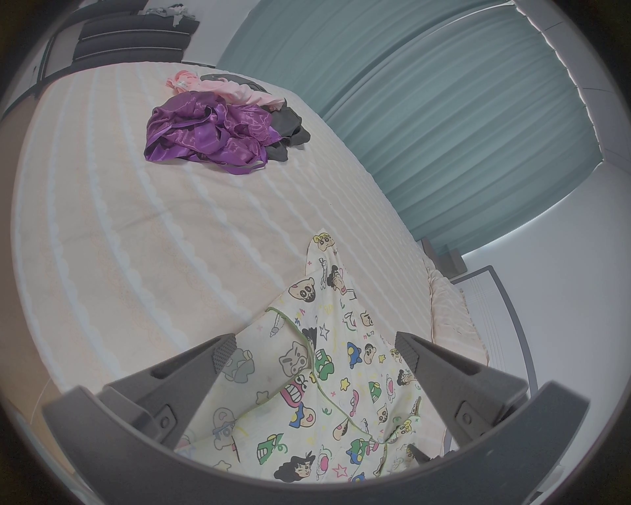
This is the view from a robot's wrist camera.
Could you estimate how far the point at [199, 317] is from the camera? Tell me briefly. 17.0 centimetres from the camera.
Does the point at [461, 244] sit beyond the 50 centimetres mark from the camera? yes
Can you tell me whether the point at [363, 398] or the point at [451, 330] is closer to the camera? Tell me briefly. The point at [363, 398], it seems.
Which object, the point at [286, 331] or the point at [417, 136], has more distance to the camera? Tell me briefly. The point at [417, 136] lies farther out.
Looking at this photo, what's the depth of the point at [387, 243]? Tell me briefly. Maybe 68.1 centimetres.
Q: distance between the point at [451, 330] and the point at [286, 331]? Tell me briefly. approx 80.2 centimetres
